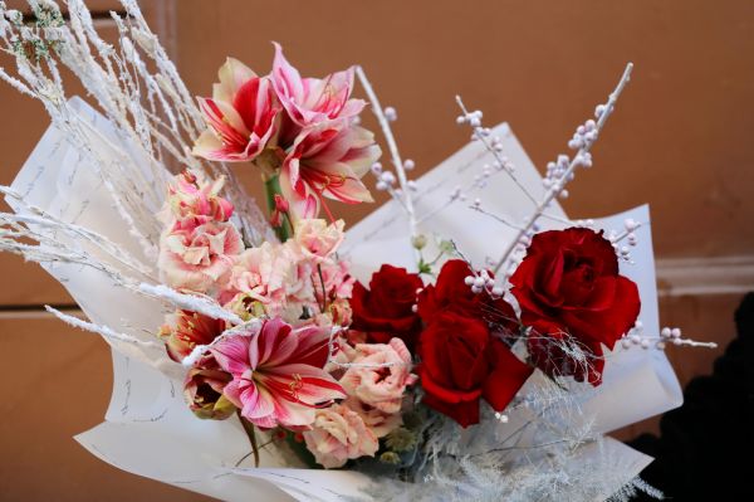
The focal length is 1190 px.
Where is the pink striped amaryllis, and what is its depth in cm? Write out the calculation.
Pixel: (278, 374)
Opposite edges: (214, 346), (343, 398)
Size in pixels = sqrt((343 - 214)**2 + (398 - 346)**2) = 139 px
Real size ~ 11.7 cm
Distance = focal length * real size / size in pixels = 1190 * 11.7 / 139 = 100.2 cm
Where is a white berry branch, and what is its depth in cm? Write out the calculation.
Pixel: (572, 166)
Opposite edges: (499, 269), (632, 63)
Size in pixels = sqrt((632 - 499)**2 + (269 - 63)**2) = 245 px
Real size ~ 21.9 cm
Distance = focal length * real size / size in pixels = 1190 * 21.9 / 245 = 106.4 cm
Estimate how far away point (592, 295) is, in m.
1.020
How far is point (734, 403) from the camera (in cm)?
139.5
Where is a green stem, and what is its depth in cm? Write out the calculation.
Pixel: (270, 196)
Opposite edges: (269, 176), (285, 239)
Size in pixels = sqrt((285 - 269)**2 + (239 - 176)**2) = 65 px
Real size ~ 5.9 cm
Distance = focal length * real size / size in pixels = 1190 * 5.9 / 65 = 108.0 cm
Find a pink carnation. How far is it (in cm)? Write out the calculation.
Pixel: (199, 256)
Opposite edges: (161, 273), (240, 237)
Size in pixels = sqrt((240 - 161)**2 + (273 - 237)**2) = 87 px
Real size ~ 7.3 cm
Distance = focal length * real size / size in pixels = 1190 * 7.3 / 87 = 99.9 cm
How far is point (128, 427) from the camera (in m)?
1.093
